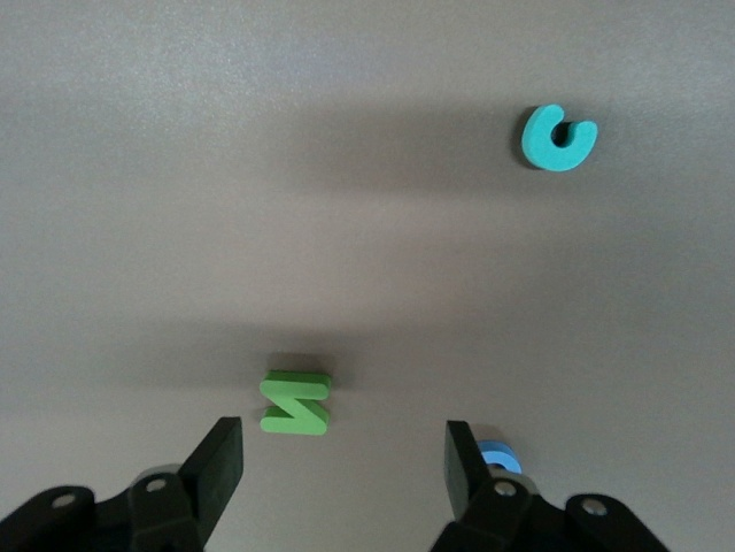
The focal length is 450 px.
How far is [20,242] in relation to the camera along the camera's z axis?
0.18 m

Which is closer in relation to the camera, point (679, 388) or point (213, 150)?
point (213, 150)

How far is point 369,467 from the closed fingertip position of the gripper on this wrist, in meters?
0.07

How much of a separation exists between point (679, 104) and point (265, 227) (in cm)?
16.8

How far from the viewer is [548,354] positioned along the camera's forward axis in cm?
20.7

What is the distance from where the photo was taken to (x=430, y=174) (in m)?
0.18

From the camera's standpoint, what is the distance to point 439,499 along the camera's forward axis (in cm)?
23.7

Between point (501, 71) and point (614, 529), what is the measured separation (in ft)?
0.49

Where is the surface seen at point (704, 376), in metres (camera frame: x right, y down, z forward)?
(0.160, 0.046, 0.212)

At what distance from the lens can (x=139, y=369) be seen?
8.15 inches

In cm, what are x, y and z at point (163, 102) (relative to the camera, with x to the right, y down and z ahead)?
(-7.8, -6.7, 16.6)

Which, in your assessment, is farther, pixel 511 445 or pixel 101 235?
pixel 511 445

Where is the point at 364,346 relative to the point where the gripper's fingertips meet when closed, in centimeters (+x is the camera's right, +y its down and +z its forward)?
(0.7, -3.2, 4.0)

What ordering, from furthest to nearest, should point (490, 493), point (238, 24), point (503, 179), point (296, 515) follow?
point (296, 515), point (503, 179), point (238, 24), point (490, 493)

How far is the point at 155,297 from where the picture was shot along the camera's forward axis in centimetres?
19.4

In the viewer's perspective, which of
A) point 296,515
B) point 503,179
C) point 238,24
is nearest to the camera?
point 238,24

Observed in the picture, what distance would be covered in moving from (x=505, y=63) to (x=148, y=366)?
0.20 meters

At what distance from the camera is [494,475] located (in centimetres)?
12.0

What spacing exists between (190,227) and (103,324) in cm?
6.4

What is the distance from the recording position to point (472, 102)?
0.17m

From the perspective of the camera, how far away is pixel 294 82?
0.17 meters

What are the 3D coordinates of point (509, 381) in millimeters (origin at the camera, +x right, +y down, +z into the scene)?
(66, 48, 212)

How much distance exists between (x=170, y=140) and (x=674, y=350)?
0.24 meters

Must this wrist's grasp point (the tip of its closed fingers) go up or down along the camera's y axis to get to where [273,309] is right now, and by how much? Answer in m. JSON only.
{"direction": "up", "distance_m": 0.049}

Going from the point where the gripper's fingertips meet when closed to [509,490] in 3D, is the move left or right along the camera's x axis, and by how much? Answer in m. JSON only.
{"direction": "right", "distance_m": 0.045}

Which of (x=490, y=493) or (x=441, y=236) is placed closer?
(x=490, y=493)

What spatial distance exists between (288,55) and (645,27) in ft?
0.42
